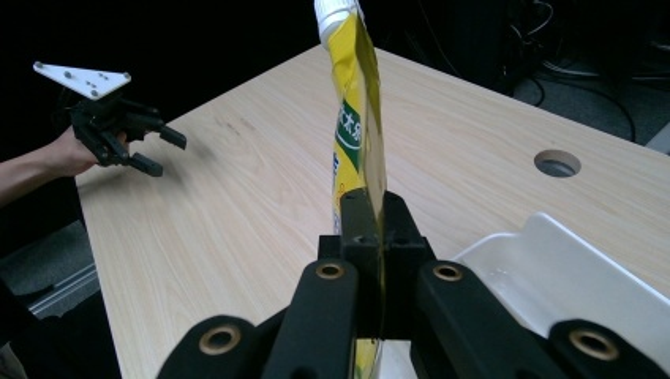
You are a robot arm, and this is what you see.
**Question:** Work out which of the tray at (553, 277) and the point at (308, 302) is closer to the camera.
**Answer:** The point at (308, 302)

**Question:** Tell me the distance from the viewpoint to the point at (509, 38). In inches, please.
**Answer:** 55.9 in

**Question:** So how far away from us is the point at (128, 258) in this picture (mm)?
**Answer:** 443 mm

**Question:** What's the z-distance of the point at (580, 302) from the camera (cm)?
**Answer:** 26.6 cm

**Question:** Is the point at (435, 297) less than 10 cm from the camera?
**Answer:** Yes

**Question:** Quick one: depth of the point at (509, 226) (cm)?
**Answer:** 36.6 cm

